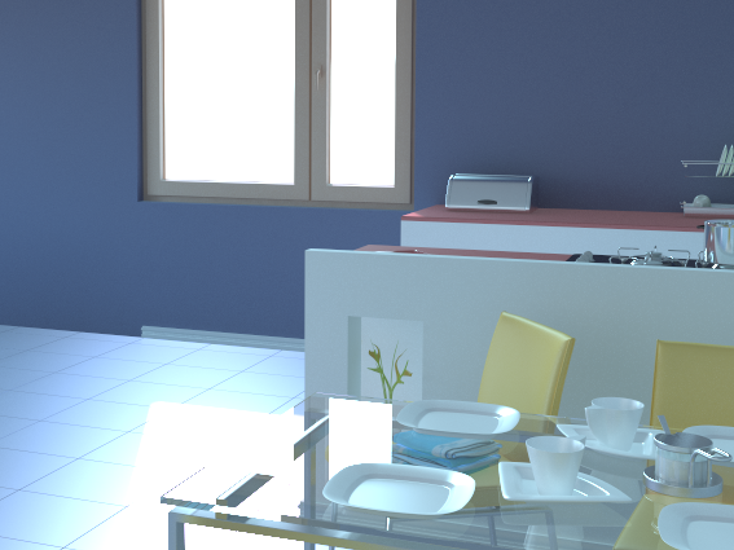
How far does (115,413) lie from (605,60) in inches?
102

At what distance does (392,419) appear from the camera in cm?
231

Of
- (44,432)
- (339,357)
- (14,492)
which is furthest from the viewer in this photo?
(44,432)

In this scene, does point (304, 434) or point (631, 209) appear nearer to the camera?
point (304, 434)

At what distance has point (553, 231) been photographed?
4.65m

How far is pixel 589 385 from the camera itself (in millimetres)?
3075

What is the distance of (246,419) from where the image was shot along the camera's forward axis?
446cm

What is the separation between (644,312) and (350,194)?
271 cm

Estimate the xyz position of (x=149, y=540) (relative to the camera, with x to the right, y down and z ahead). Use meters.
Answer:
(-0.61, 0.74, 3.22)

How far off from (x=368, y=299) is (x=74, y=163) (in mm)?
3203

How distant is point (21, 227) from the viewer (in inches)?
240

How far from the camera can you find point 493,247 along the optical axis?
4.73m

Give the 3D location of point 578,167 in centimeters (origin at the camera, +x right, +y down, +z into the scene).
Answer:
(93, -48, 518)

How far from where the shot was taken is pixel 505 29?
17.0ft

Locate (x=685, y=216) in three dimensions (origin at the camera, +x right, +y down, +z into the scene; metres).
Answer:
(1.30, -0.24, 4.85)

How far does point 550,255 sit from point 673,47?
1818mm

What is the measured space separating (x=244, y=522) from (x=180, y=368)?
3.52 metres

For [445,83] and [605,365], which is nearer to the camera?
[605,365]

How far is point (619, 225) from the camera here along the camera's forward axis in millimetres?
4573

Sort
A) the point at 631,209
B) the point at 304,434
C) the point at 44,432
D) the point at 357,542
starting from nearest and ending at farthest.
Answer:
the point at 357,542 → the point at 304,434 → the point at 44,432 → the point at 631,209

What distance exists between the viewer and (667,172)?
507 cm

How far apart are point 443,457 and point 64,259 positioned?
14.3 ft

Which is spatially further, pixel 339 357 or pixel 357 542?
pixel 339 357
